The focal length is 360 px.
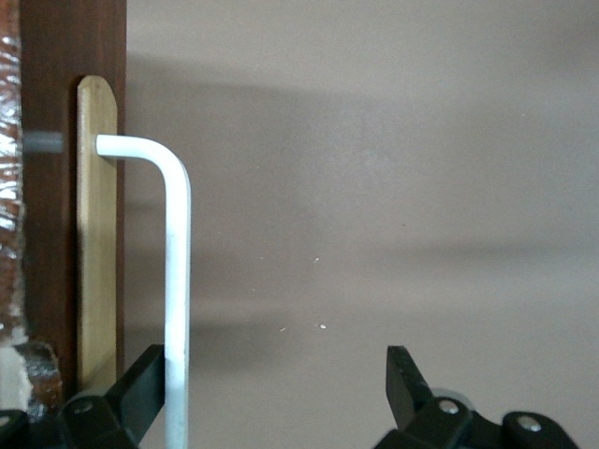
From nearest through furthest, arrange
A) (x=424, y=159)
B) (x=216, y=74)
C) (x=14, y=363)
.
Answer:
(x=14, y=363) < (x=216, y=74) < (x=424, y=159)

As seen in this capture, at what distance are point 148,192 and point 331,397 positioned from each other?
0.219 metres

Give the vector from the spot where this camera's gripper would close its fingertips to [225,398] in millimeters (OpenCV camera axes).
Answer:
(-52, 74, 125)

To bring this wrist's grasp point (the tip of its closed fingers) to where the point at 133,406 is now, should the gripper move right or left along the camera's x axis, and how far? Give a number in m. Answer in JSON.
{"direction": "left", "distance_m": 0.045}

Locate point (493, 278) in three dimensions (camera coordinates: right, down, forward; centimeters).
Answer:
(16.2, 4.2, 30.5)

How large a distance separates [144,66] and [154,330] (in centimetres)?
20.0

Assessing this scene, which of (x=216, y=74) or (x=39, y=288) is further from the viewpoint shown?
(x=216, y=74)

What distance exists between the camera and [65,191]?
4.81 inches

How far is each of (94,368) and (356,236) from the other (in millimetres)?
204

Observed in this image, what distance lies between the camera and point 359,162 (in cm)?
28.8

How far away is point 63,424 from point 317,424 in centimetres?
24.2

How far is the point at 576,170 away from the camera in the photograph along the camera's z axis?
306 mm

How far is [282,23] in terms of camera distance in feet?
0.902

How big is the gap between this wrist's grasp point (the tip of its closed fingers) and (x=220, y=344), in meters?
0.137

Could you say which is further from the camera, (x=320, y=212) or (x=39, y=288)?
(x=320, y=212)

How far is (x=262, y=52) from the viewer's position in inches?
10.83

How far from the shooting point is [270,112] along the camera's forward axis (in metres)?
0.278

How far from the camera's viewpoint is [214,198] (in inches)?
10.96

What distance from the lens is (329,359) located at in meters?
0.295

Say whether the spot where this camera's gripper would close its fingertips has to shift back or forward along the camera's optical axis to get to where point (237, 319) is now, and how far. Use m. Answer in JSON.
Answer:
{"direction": "forward", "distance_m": 0.122}

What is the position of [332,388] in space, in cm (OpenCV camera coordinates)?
(2.5, 13.2, 29.7)

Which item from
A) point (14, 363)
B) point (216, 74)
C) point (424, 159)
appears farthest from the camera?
point (424, 159)

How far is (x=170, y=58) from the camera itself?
26.9 cm

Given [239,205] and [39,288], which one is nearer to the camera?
[39,288]

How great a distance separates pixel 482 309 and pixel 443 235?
73 mm

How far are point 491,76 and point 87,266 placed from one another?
12.44 inches

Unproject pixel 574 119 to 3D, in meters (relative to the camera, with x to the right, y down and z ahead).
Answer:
(0.229, -0.092, 0.303)
